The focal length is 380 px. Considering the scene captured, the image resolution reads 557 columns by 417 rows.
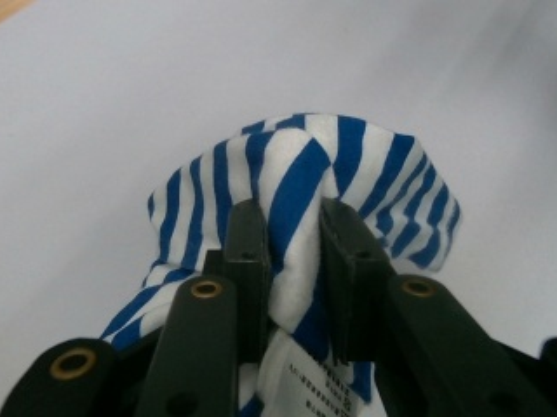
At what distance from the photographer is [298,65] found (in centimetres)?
29.0

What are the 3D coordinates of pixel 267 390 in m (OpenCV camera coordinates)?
(-0.002, 0.036, 0.074)

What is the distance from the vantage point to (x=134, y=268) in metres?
0.210

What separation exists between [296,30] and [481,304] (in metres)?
0.239

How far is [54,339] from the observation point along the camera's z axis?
188 mm

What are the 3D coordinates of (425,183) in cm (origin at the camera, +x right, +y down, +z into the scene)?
(4.7, -0.8, 12.6)

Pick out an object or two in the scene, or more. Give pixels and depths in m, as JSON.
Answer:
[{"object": "striped cloth", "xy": [289, 209], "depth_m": 0.091}]

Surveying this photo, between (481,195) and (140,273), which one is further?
(481,195)

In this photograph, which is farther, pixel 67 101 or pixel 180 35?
pixel 180 35

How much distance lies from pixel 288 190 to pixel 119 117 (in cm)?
20.6

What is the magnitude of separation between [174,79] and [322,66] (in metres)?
0.112

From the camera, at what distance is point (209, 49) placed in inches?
11.39

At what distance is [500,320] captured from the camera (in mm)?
219

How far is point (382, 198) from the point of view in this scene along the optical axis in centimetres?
11.5

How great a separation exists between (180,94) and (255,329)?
230mm

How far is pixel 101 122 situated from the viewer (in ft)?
0.823

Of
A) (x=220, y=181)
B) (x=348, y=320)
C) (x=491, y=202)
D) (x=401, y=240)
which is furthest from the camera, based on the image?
(x=491, y=202)

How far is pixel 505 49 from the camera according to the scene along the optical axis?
1.037ft
